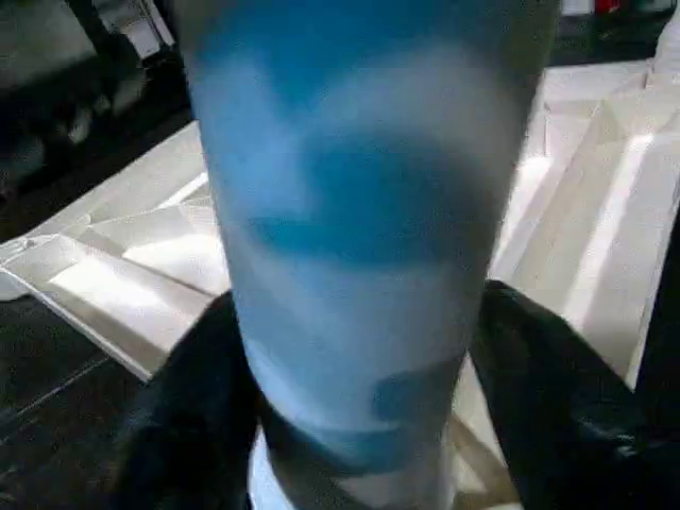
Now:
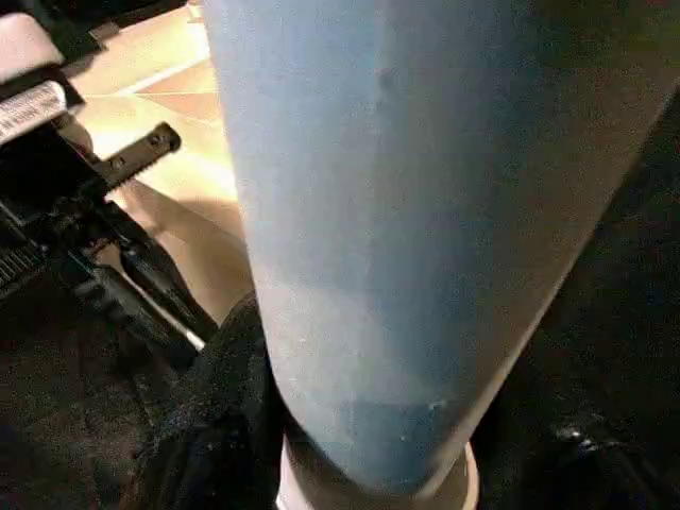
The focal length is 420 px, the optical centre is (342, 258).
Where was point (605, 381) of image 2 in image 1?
out of view
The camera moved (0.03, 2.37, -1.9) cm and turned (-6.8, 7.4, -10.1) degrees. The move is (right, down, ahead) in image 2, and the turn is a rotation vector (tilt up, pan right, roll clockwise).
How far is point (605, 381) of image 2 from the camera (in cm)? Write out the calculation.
Same point in image 1: out of view, so can't triangulate
Depth by eye ≈ 19.2 cm
